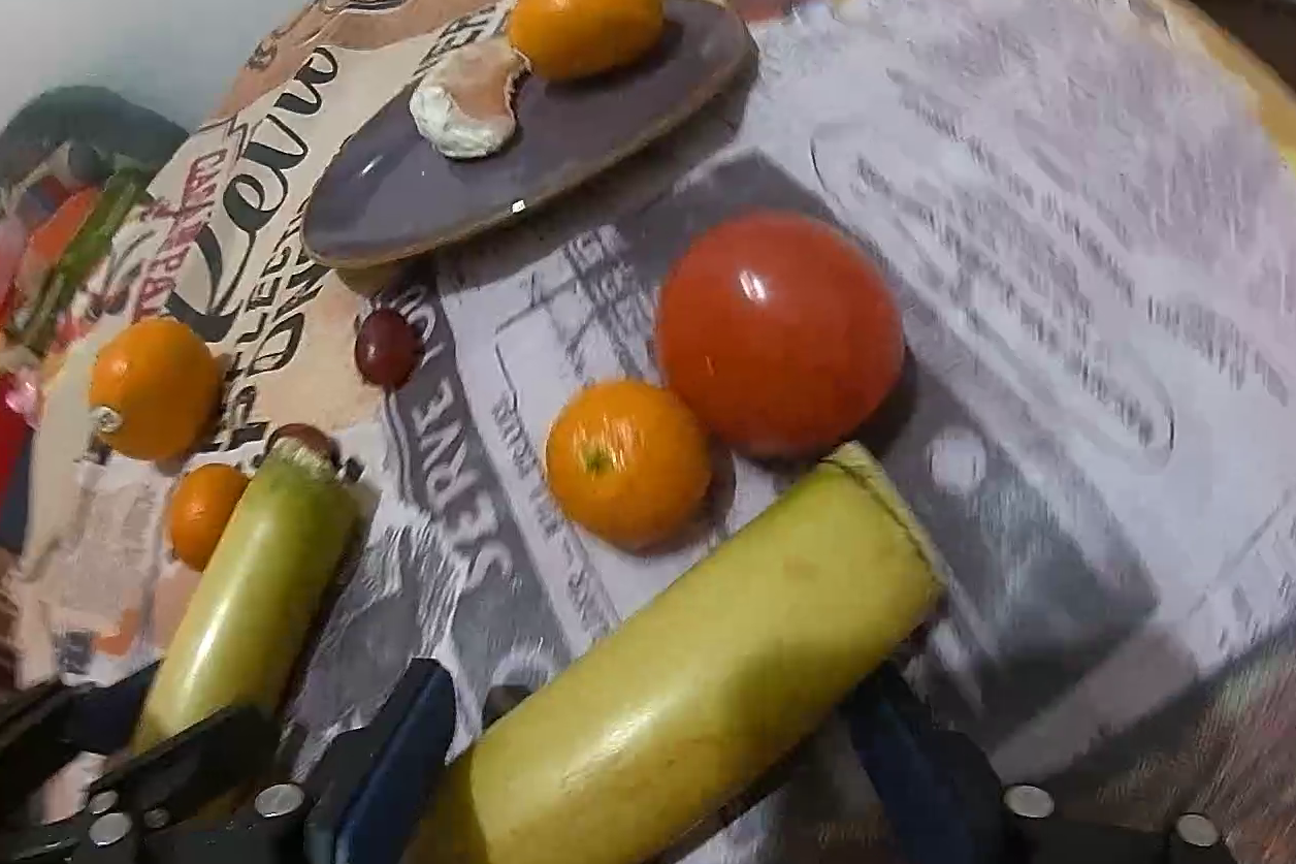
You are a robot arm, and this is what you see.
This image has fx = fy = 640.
- Would the dark plate at column 389, row 198 be on the right or left hand side of a person facing the camera head-on?
1: right
2: left
- 1
- Sweeping a ruler's edge top-to-bottom across the picture, which object does it meet first, the red tomato at column 779, row 329 or the small orange at column 629, row 469?
1: the small orange
2: the red tomato
- 2
